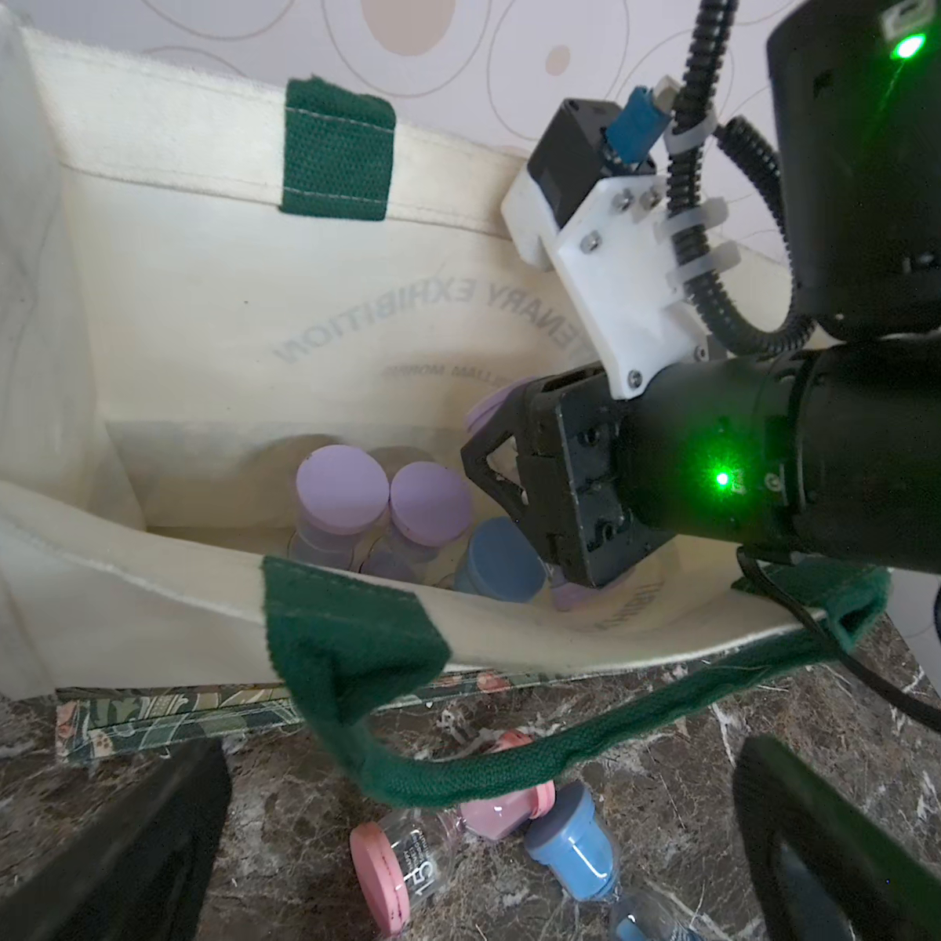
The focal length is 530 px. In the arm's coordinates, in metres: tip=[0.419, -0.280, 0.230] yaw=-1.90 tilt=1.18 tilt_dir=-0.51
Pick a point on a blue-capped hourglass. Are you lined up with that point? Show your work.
Blue-capped hourglass: at (499, 558)
Spot straight below the gripper: (295, 860)
Error right in the image: about 0.061 m
Error up in the image: about 0.111 m
Image right, in the arm's axes = (cos(yaw), sin(yaw)) = (cos(-1.90), sin(-1.90)) = (-0.323, -0.946)
Image up, in the arm's axes = (-sin(yaw), cos(yaw)) = (0.946, -0.323)
Move = error right * image right + error up * image up = 0.061 * (-0.323, -0.946) + 0.111 * (0.946, -0.323) = (0.085, -0.094) m
Goal = tip + move = (0.419, -0.280) + (0.085, -0.094) = (0.504, -0.374) m
Length of the move = sqrt(0.085^2 + (-0.094)^2) = 0.127 m
Lined up (within 0.02 m)? 0.127 >= 0.02, so no
